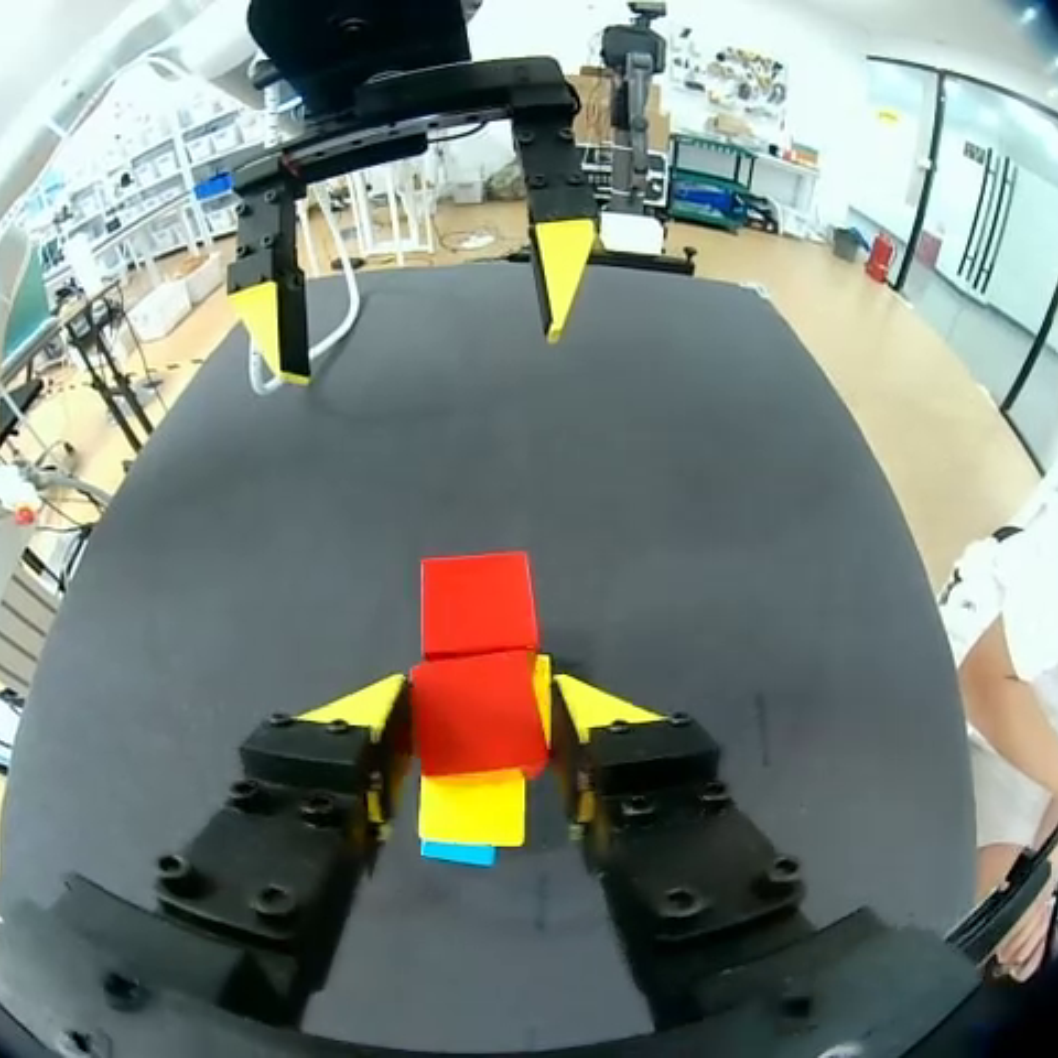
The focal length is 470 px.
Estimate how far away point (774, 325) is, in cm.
44.6
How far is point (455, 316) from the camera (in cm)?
44.8
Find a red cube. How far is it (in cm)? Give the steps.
Location: (474, 596)
Edge pixels: (423, 609), (532, 600)
Apparent span = sqrt((532 - 423)^2 + (609 - 600)^2) = 109 px
Actual span: about 3.0 cm
Distance = focal length * actual span / apparent span = 470 * 3.0 / 109 = 12.9 cm
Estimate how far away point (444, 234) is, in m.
2.70
